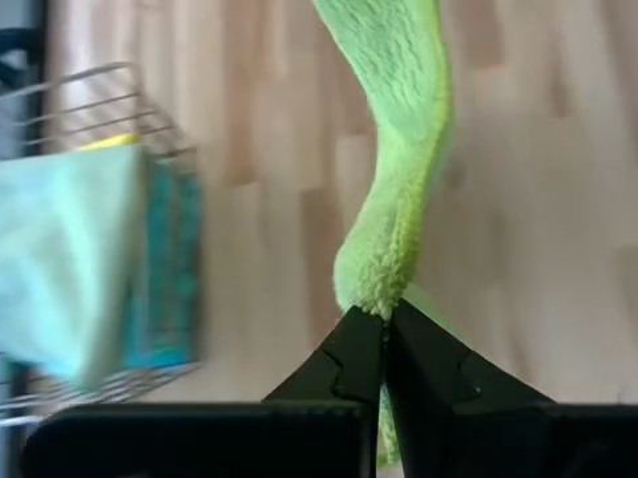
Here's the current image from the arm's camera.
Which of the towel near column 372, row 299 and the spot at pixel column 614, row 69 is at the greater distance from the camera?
the spot at pixel column 614, row 69
